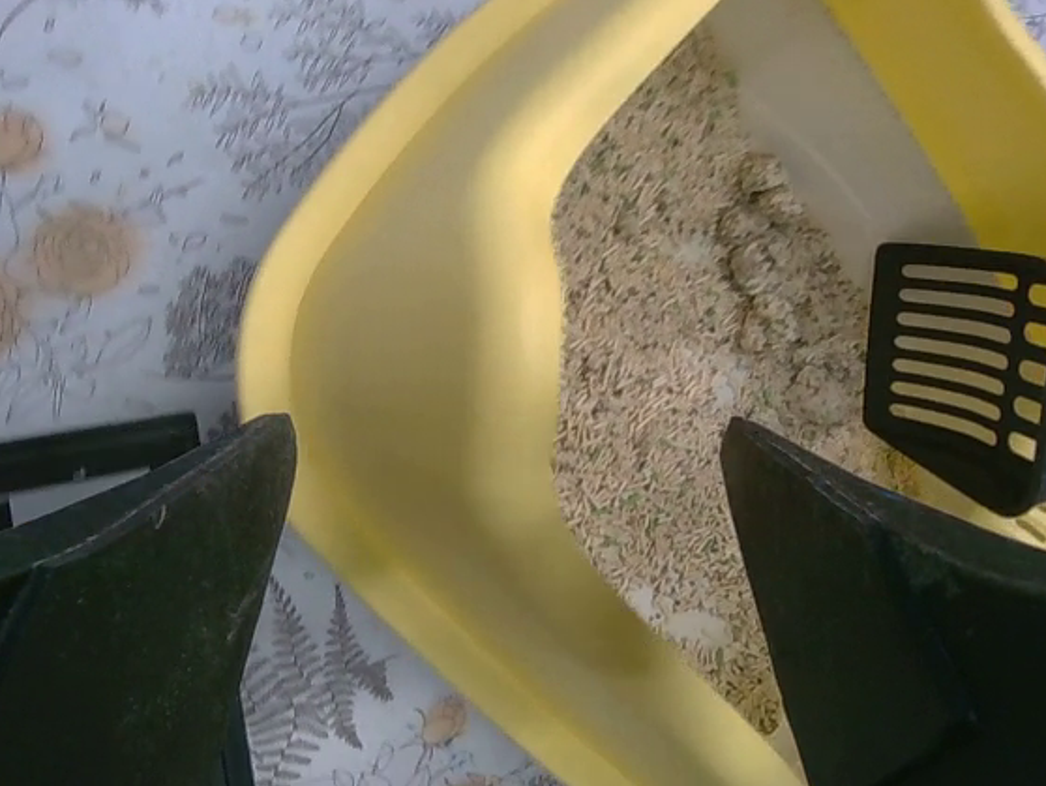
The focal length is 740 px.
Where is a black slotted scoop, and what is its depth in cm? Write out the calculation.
Location: (983, 387)
Edge pixels: (990, 508), (1009, 254)
Size in the image = √((1009 - 990)² + (508 - 254)²) = 255 px
Actual size ≈ 10.1 cm
Depth = focal length · actual size / size in the image = 740 · 10.1 / 255 = 29.3 cm
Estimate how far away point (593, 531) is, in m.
0.301
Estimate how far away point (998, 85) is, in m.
0.244
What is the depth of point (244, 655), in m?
0.124
